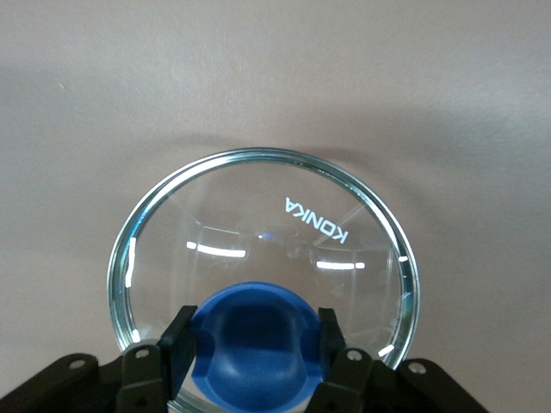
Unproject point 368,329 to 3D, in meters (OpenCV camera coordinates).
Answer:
(0.070, 0.094, 0.261)

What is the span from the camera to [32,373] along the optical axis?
33.1 cm

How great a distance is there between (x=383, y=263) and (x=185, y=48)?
0.696ft

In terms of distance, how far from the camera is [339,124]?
24.1 cm

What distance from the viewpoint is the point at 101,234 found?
27.9 cm

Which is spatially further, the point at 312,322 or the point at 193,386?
the point at 193,386

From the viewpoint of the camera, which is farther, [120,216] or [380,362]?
[120,216]

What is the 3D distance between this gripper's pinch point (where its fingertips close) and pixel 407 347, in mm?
89

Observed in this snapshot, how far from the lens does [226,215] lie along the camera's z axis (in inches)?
10.00

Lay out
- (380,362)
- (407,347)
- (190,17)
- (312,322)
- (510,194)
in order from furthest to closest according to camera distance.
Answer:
1. (510,194)
2. (190,17)
3. (407,347)
4. (312,322)
5. (380,362)

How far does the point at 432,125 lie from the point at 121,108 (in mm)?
228

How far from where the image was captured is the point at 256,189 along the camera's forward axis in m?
0.246

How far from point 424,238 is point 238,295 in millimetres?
178

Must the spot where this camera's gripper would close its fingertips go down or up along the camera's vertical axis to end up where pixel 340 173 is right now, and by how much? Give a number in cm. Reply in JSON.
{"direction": "up", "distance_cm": 8.1}

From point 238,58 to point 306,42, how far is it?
0.048 meters

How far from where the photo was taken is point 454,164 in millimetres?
244

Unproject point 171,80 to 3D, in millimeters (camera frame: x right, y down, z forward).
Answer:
(-77, -94, 239)

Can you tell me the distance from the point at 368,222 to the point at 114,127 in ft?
0.669

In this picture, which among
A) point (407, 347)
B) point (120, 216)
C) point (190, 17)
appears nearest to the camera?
point (407, 347)

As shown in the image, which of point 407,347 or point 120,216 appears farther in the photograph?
point 120,216

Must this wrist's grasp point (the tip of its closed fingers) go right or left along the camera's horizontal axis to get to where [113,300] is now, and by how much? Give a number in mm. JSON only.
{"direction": "left", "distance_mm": 81}

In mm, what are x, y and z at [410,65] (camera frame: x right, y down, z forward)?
(90, -99, 226)

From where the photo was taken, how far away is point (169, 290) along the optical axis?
269 mm

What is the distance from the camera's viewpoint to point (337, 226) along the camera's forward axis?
9.83 inches

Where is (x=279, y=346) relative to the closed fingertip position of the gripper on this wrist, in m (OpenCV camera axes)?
(0.011, -0.002, -0.018)

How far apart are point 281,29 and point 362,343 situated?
24.2 cm

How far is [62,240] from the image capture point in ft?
0.931
